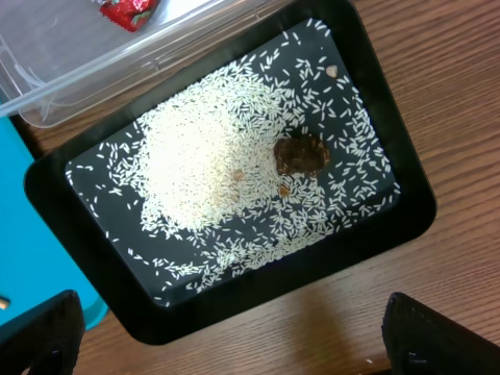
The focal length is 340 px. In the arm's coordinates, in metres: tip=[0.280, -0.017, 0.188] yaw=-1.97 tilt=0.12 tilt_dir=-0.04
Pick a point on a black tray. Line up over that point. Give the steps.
Black tray: at (156, 324)
Spot straight below the gripper: (243, 156)
Error right in the picture ≈ -0.078 m
Error up in the picture ≈ -0.159 m
Picture right, in the arm's axes = (cos(yaw), sin(yaw)) = (cos(-1.97), sin(-1.97)) = (-0.389, -0.921)
Picture up, in the arm's axes = (-sin(yaw), cos(yaw)) = (0.921, -0.389)
Move = error right × picture right + error up × picture up = -0.078 × (-0.389, -0.921) + (-0.159) × (0.921, -0.389) = (-0.116, 0.134) m
New position = tip + move = (0.280, -0.017) + (-0.116, 0.134) = (0.164, 0.117) m
Distance to move = √((-0.116)² + 0.134²) = 0.177 m
Lined up already (within 0.02 m)? 0.177 ≥ 0.02, so no
